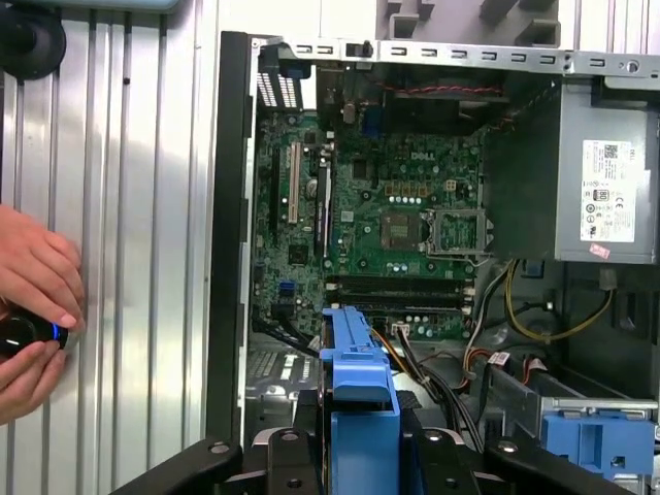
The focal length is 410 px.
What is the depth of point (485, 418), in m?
0.389
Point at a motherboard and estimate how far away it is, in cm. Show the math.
Location: (369, 221)
Endpoints: (366, 316), (374, 134)
Span in pixels = √((374 − 366)² + (316 − 134)²) = 182 px
Physical span ≈ 20.0 cm
Distance = focal length × physical span / span in pixels = 410 × 20.0 / 182 = 45.1 cm
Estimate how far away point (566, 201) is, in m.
0.313
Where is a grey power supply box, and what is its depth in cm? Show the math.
Location: (571, 174)
Endpoints: (568, 260), (575, 79)
Span in pixels = √((575 − 568)² + (260 − 79)²) = 181 px
Physical span ≈ 13.9 cm
Distance = focal length × physical span / span in pixels = 410 × 13.9 / 181 = 31.5 cm
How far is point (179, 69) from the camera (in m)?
0.466
